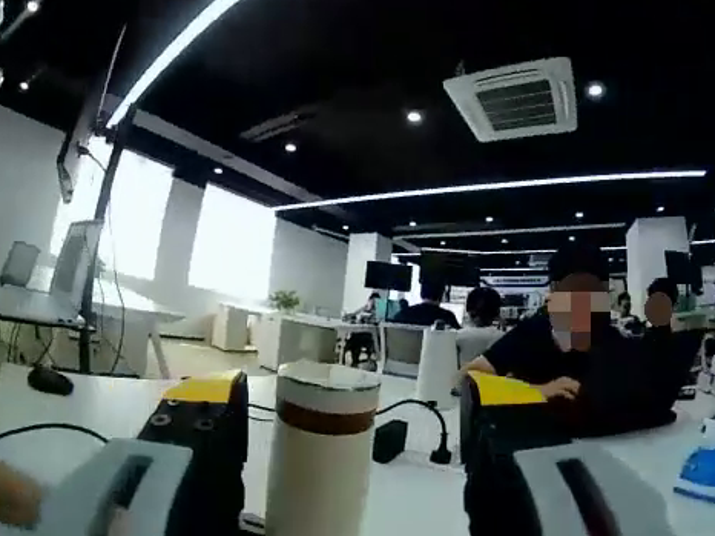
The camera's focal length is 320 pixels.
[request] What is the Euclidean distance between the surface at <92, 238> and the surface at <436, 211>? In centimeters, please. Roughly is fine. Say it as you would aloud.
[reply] five hundred fifty-seven centimetres
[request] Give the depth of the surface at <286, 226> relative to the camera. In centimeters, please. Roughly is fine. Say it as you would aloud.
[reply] six hundred twenty centimetres
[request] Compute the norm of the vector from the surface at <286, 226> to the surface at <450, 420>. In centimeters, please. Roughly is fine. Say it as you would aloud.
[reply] five hundred eighty-six centimetres
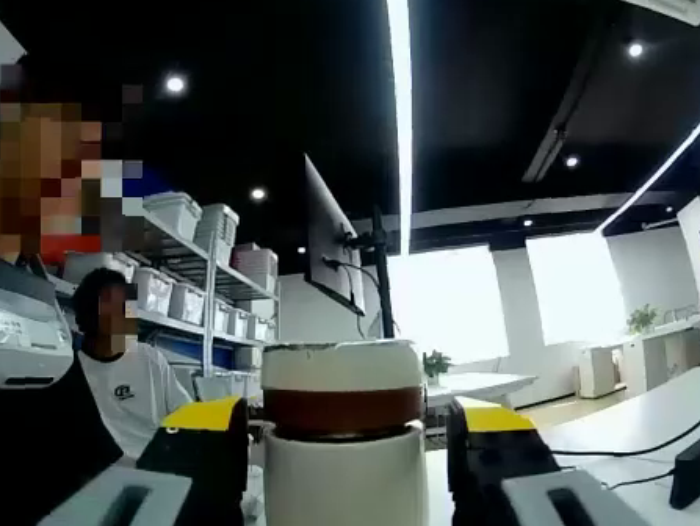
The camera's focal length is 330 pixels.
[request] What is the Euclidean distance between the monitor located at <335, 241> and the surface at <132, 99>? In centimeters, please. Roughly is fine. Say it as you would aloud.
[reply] two hundred fifty-three centimetres
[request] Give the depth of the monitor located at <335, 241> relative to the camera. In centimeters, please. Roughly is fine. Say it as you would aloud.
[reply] ninety-three centimetres
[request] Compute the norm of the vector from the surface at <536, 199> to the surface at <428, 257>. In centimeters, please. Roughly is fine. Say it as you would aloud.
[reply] one hundred seventy-nine centimetres
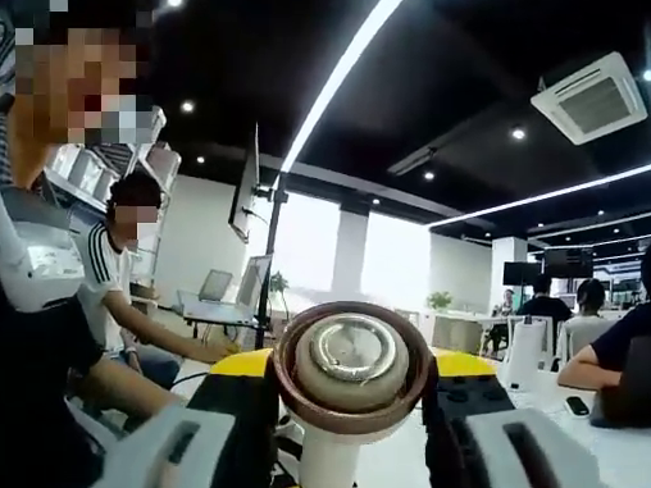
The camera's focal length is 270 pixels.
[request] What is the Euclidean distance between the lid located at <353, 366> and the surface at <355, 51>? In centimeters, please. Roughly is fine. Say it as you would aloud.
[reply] two hundred centimetres
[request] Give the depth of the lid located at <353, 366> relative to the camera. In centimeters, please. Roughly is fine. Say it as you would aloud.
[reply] nine centimetres
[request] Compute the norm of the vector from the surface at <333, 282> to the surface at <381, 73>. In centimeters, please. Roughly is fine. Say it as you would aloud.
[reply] three hundred sixty-one centimetres
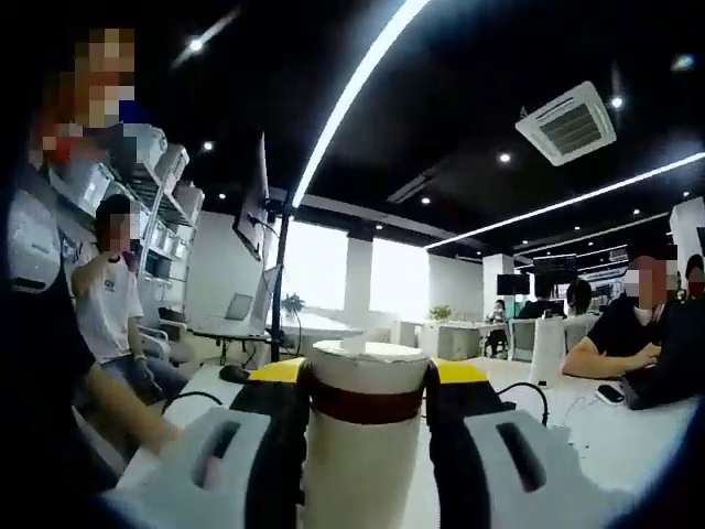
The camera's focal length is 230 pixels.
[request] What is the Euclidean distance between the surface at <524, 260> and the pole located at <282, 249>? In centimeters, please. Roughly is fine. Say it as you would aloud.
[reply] six hundred ninety-nine centimetres
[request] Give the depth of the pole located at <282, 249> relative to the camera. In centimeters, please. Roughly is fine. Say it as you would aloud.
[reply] eighty-nine centimetres
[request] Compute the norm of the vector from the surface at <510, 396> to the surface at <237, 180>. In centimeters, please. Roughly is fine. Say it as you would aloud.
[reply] four hundred forty-two centimetres
